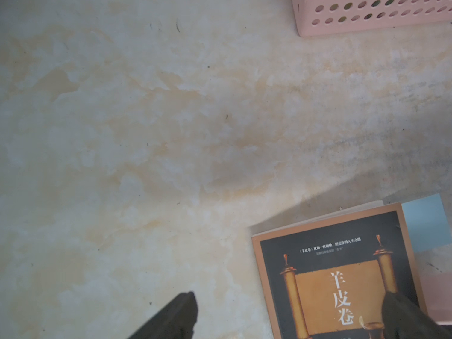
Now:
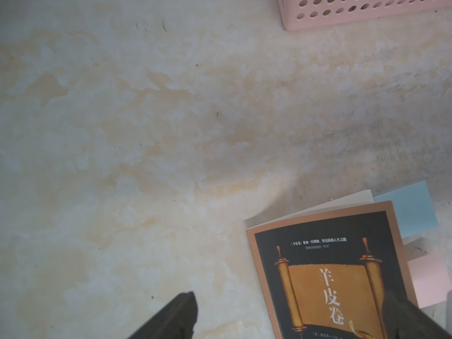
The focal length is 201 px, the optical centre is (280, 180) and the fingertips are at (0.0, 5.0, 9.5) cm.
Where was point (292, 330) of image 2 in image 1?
out of view
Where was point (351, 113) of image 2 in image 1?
[363, 121]
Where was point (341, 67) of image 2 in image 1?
[354, 74]
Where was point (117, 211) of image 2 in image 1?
[119, 211]
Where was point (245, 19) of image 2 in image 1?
[259, 23]
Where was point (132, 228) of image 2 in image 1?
[134, 229]
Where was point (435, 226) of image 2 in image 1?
[449, 242]
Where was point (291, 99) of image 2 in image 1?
[302, 104]
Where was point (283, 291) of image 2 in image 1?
[288, 303]
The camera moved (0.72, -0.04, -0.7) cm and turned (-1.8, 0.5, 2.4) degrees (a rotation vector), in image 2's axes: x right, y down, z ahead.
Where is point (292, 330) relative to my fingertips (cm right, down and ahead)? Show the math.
Same point in image 1: out of view, so can't triangulate
Depth by eye ≈ 20.1 cm
Right of the camera ≈ 1.1 cm
Down from the camera ≈ 14.1 cm
Offset = (right, down, depth) − fingertips = (1.1, 14.1, 20.1) − (0.0, 5.0, 9.5) = (1.1, 9.1, 10.6) cm
Between the fingers? no
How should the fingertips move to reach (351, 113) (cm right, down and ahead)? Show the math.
Same point in image 1: (363, 121)
Lens distortion: small
Without the rotation = (363, 121) rotated by (1.8, -0.5, -2.4) degrees = (359, 111)
Shift in x = 359 − 351 = 8 px, too small to triangulate
Depth by eye ≈ 23.7 cm
Right of the camera ≈ 8.3 cm
Down from the camera ≈ -7.4 cm
Offset = (right, down, depth) − fingertips = (8.3, -7.4, 23.7) − (0.0, 5.0, 9.5) = (8.3, -12.4, 14.2) cm
Between the fingers? no
